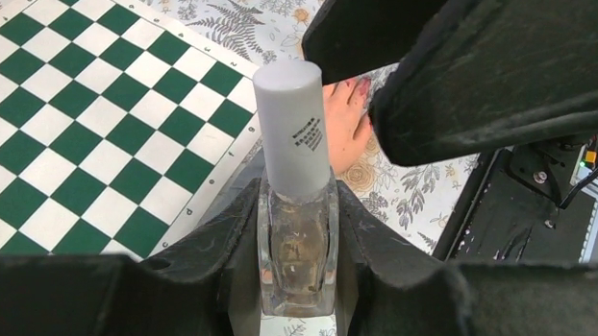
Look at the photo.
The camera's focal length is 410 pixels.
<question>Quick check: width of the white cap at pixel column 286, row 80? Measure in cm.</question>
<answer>1.4 cm.</answer>
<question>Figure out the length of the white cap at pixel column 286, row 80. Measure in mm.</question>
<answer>33 mm.</answer>
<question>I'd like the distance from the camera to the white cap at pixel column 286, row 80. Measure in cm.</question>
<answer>9.0 cm.</answer>
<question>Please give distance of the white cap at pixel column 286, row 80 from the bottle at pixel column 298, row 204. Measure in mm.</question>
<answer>32 mm.</answer>
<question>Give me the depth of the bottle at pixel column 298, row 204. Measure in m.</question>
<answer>0.104 m.</answer>
